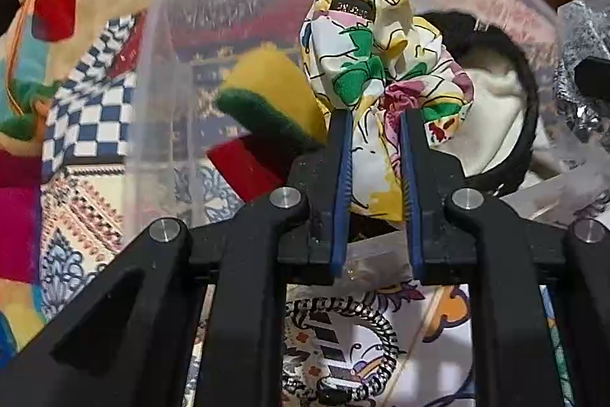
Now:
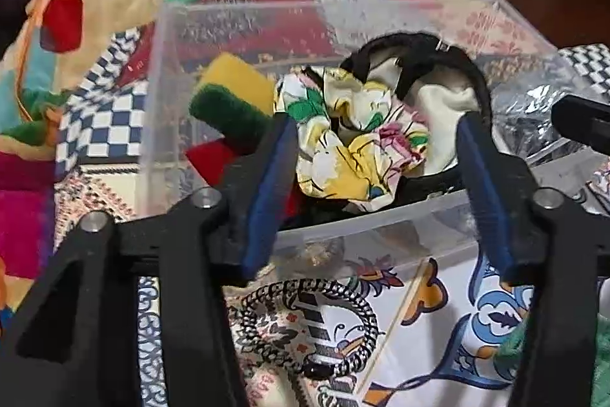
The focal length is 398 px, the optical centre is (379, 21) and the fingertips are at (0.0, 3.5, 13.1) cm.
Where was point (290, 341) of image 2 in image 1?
[301, 364]
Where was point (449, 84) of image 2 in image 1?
[490, 67]
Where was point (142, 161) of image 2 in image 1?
[128, 162]
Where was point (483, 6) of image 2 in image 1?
out of view
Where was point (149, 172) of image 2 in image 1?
[136, 173]
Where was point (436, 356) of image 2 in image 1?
[460, 375]
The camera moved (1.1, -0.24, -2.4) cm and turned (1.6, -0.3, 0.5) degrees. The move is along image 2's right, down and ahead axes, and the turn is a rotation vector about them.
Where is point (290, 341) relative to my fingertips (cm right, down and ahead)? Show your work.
Match in image 1: (301, 364)
Lens distortion: too large to triangulate
Estimated depth ≈ 14.1 cm
Right of the camera ≈ -4.3 cm
Down from the camera ≈ 15.3 cm
From the fingertips = (right, down, depth) - fingertips = (-4.3, 15.3, 14.1) - (0.0, 3.5, 13.1) = (-4.3, 11.8, 1.0) cm
Between the fingers? no
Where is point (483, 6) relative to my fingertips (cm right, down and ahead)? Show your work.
Match in image 1: out of view, so can't triangulate
Estimated depth ≈ 31.4 cm
Right of the camera ≈ 8.4 cm
Down from the camera ≈ -1.3 cm
From the fingertips = (right, down, depth) - fingertips = (8.4, -1.3, 31.4) - (0.0, 3.5, 13.1) = (8.4, -4.8, 18.3) cm
Between the fingers? no
